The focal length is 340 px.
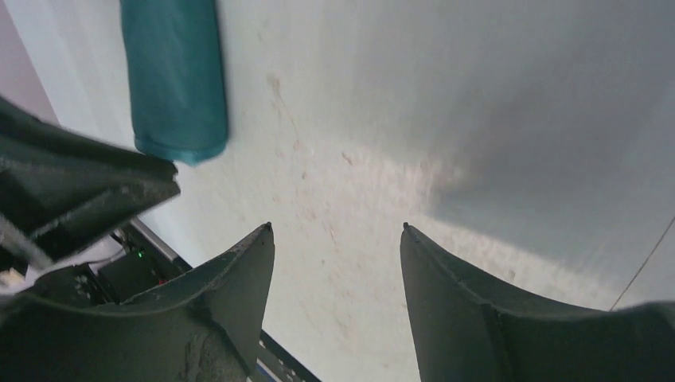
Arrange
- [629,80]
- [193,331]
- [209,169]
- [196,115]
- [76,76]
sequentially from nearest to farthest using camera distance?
[193,331] → [629,80] → [196,115] → [209,169] → [76,76]

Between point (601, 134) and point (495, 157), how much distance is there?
0.105 ft

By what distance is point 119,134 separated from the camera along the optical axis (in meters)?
0.375

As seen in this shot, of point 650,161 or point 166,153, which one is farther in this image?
point 166,153

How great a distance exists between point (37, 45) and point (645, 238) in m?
0.602

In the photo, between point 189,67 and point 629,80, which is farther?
point 189,67

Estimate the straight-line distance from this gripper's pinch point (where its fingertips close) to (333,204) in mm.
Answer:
45

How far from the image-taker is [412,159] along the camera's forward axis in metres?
0.147

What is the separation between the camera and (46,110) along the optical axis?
1.873 feet

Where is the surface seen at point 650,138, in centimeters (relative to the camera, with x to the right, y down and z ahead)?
(8.6, -1.5, 9.4)

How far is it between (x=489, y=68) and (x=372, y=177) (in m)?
0.072

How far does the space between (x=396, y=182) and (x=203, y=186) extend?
0.198 meters

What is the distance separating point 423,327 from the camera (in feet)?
0.359

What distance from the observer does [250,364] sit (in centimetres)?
11.0

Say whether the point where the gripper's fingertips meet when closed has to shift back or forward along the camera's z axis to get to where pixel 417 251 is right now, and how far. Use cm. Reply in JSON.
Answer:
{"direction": "back", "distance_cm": 3.2}

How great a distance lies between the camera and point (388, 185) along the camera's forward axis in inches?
6.38

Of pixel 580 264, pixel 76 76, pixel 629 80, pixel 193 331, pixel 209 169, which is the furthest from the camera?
pixel 76 76

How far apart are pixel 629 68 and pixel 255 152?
0.185 meters

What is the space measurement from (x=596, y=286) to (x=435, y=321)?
0.070 meters

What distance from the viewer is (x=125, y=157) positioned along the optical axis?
0.217m

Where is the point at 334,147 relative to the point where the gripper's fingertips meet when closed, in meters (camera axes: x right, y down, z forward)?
(-0.001, -0.039, 0.024)

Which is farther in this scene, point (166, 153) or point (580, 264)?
point (166, 153)

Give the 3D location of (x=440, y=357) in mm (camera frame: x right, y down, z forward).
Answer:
(27, 44, 91)

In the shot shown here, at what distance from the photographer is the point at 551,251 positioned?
0.126m

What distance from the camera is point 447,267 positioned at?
0.312ft

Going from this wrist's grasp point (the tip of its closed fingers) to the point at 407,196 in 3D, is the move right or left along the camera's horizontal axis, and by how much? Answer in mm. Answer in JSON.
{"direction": "right", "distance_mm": 33}

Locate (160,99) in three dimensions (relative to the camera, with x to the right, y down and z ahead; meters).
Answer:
(-0.102, -0.052, 0.194)
